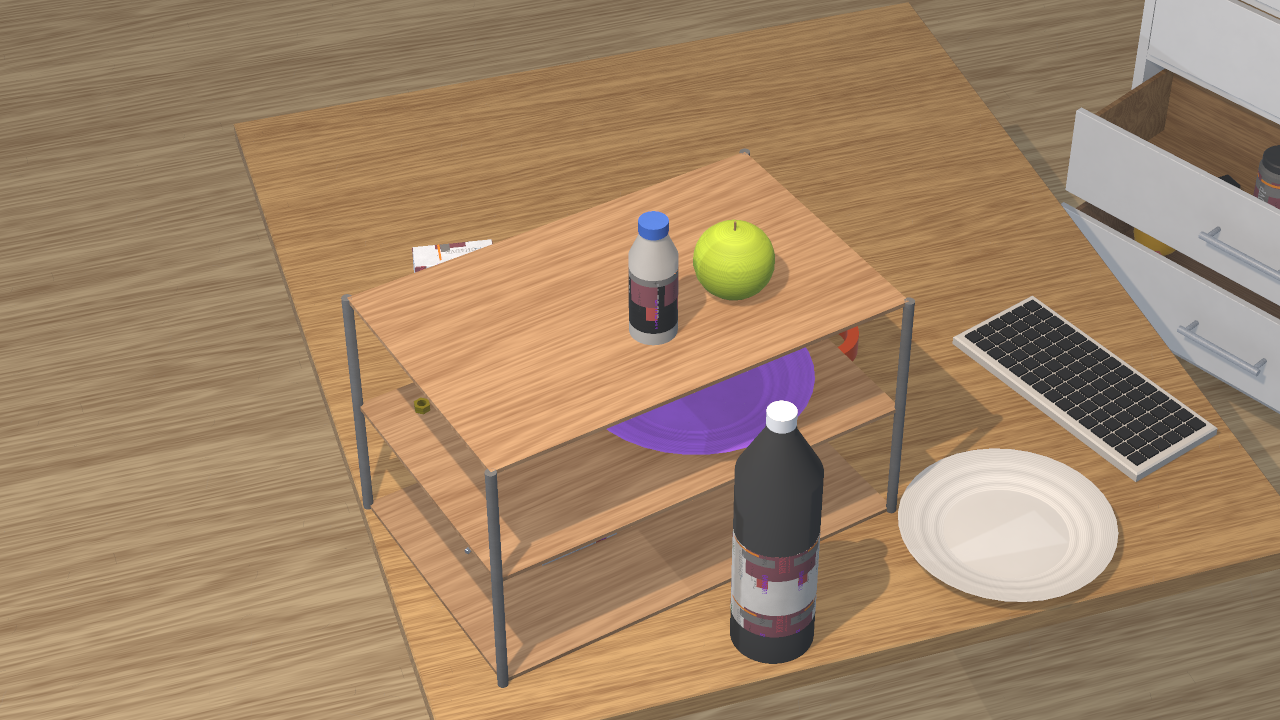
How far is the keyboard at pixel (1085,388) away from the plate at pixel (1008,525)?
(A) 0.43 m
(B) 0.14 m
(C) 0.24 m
(C)
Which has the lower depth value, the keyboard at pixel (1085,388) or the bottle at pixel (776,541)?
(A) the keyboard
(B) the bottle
(B)
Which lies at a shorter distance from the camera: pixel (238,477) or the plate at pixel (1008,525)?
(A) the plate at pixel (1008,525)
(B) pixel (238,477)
(A)
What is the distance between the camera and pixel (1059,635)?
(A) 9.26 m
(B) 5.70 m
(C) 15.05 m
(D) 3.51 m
(D)
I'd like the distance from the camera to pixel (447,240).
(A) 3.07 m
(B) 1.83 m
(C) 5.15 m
(A)
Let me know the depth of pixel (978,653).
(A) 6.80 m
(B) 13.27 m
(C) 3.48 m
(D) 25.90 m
(C)
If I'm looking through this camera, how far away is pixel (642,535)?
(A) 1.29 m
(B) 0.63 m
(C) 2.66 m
(C)
